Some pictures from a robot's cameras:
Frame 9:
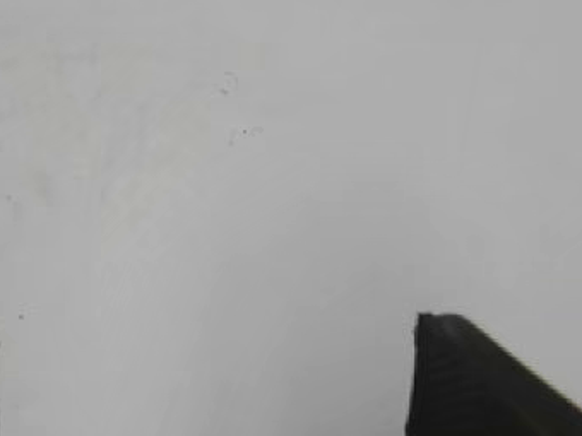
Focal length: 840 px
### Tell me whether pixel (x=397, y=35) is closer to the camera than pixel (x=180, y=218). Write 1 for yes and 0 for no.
0

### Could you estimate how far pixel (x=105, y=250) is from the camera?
~16.1 in

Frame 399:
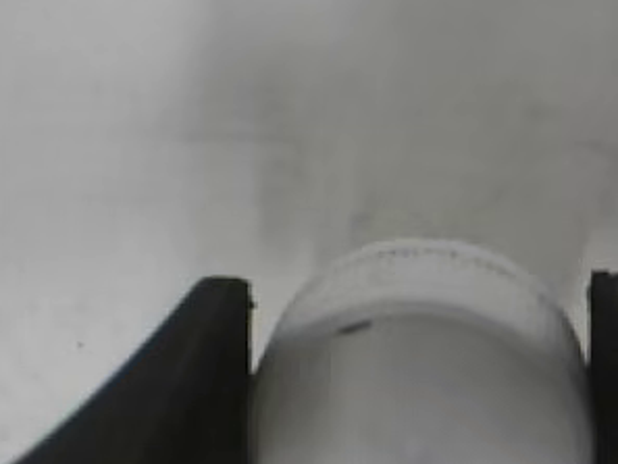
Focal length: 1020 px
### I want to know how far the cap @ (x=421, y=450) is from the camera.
~4.3 in

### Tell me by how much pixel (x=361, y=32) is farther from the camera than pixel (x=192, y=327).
~0.9 in

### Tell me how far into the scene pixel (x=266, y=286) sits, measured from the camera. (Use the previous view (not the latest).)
~15.9 in

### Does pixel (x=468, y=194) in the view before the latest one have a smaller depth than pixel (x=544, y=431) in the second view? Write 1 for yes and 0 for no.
0

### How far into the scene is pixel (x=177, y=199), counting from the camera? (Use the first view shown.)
~16.9 in

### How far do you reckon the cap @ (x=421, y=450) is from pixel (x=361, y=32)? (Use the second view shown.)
~2.0 in

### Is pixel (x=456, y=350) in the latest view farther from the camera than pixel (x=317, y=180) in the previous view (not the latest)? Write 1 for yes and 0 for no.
0

